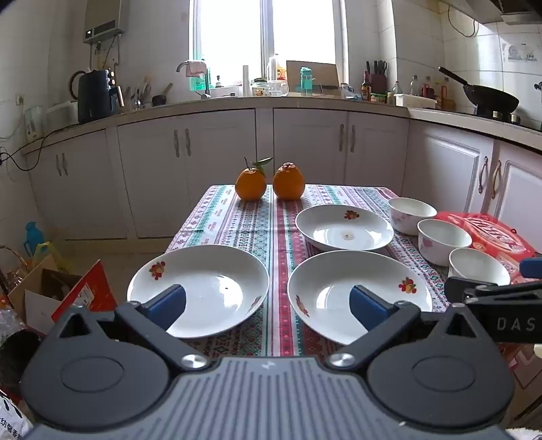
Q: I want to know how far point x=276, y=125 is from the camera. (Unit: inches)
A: Close to 45.5 in.
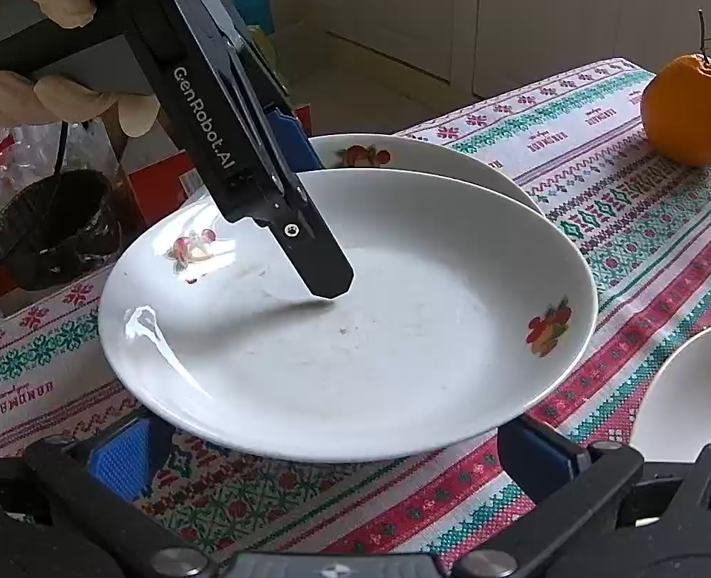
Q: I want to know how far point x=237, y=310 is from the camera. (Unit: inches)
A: Close to 6.6 in.
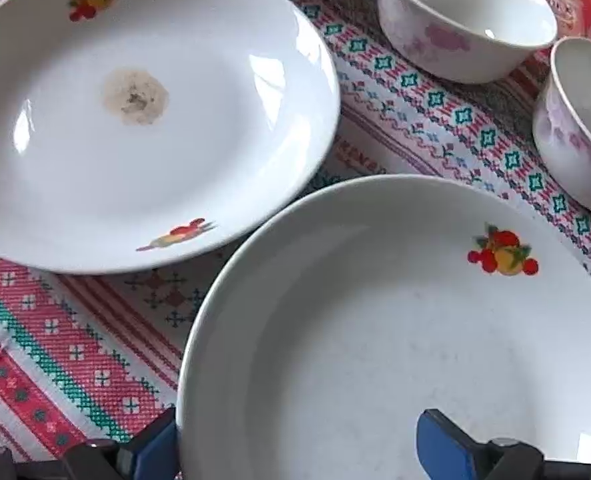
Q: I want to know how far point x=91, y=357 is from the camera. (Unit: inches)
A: Close to 6.6 in.
